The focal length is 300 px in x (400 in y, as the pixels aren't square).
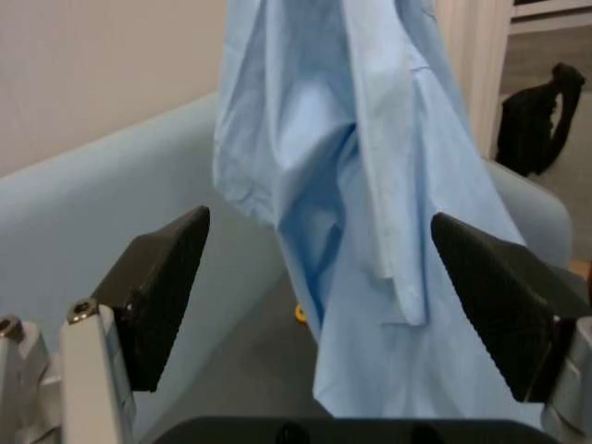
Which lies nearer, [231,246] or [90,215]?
[90,215]

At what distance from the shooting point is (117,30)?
588mm

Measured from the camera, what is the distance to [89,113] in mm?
569

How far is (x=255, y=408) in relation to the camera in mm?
510

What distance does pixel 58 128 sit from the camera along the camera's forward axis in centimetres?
53.6

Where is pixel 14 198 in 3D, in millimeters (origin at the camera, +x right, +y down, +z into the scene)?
(-392, -25, 420)

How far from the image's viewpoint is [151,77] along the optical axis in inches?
25.71

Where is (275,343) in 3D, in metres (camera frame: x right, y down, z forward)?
(-0.038, 0.184, 0.613)

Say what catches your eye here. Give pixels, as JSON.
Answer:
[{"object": "shirt", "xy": [370, 203]}]

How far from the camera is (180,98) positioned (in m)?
0.711

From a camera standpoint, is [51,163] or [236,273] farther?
[236,273]

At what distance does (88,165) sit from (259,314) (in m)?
0.409

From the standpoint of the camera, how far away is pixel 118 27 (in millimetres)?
590

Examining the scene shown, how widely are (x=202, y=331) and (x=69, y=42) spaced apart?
477 millimetres

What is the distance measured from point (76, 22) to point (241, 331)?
54.9cm

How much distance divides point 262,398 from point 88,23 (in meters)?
0.598

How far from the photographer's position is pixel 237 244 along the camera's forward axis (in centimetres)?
71.2
